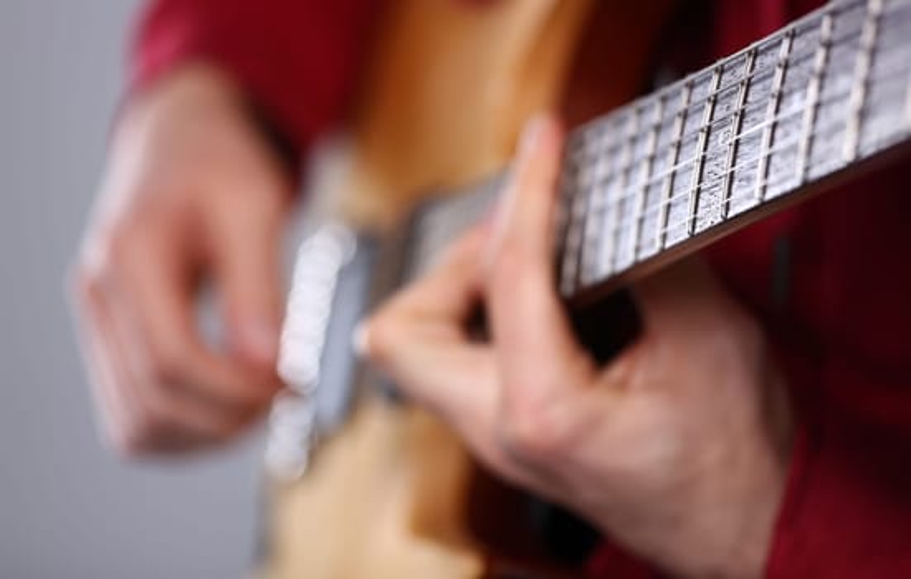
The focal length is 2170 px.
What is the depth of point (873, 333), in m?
0.440
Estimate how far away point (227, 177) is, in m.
0.689
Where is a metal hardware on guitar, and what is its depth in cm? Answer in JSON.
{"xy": [306, 349], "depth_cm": 69.6}
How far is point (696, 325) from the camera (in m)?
0.463
